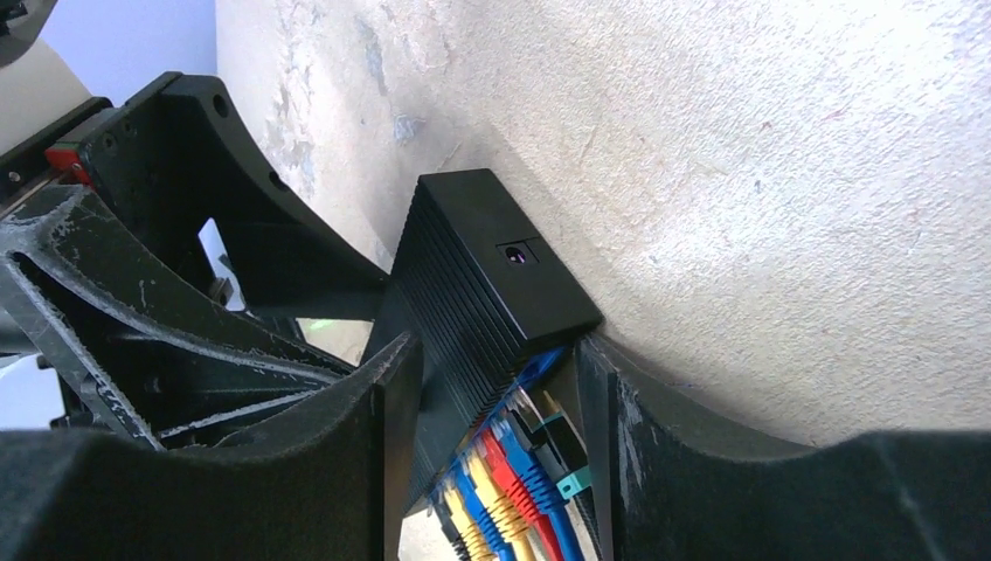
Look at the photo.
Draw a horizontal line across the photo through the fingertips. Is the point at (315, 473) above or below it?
below
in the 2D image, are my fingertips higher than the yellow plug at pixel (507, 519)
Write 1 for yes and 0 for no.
1
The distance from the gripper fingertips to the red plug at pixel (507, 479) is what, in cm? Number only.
4.1
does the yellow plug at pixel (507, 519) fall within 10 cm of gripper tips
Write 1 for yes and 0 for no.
1
